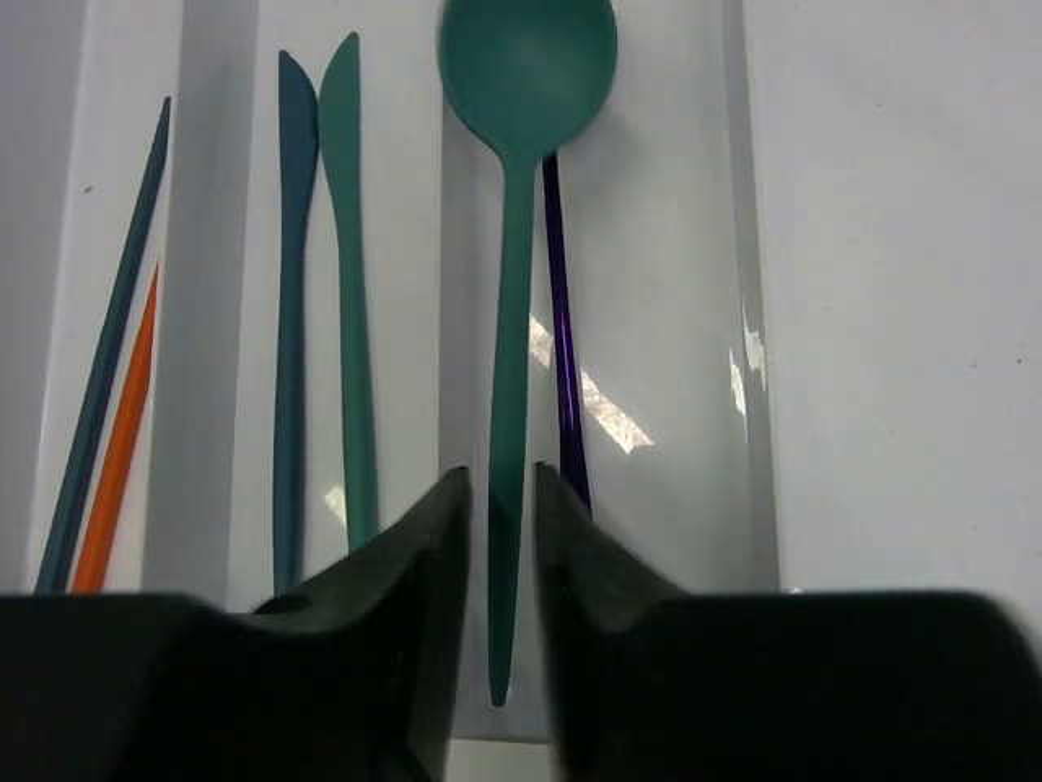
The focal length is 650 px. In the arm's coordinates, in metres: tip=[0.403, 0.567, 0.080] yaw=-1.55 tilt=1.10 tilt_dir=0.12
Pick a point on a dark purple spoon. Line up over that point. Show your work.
Dark purple spoon: at (570, 395)
Going straight down, the gripper lands at: (516, 484)
Gap right in the image ≈ 0.014 m
Gap up in the image ≈ 0.025 m
Image right, in the arm's axes = (cos(yaw), sin(yaw)) = (cos(-1.55), sin(-1.55)) = (0.021, -1.000)
Image up, in the arm's axes = (-sin(yaw), cos(yaw)) = (1.000, 0.021)
Move = gap right * image right + gap up * image up = 0.014 * (0.021, -1.000) + 0.025 * (1.000, 0.021) = (0.025, -0.013) m
Goal = tip + move = (0.403, 0.567) + (0.025, -0.013) = (0.428, 0.554) m
Distance to move = sqrt(0.025^2 + (-0.013)^2) = 0.028 m
Lined up to begin with (within 0.02 m)? 0.028 >= 0.02, so no
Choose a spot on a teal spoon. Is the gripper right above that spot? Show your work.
Teal spoon: at (526, 65)
Going straight down, the gripper lands at: (516, 484)
Gap right in the image ≈ 0.008 m
Gap up in the image ≈ 0.104 m
Image right, in the arm's axes = (cos(yaw), sin(yaw)) = (cos(-1.55), sin(-1.55)) = (0.021, -1.000)
Image up, in the arm's axes = (-sin(yaw), cos(yaw)) = (1.000, 0.021)
Move = gap right * image right + gap up * image up = 0.008 * (0.021, -1.000) + 0.104 * (1.000, 0.021) = (0.104, -0.006) m
Goal = tip + move = (0.403, 0.567) + (0.104, -0.006) = (0.507, 0.561) m
Distance to move = sqrt(0.104^2 + (-0.006)^2) = 0.104 m
Lined up (within 0.02 m)? 0.104 >= 0.02, so no
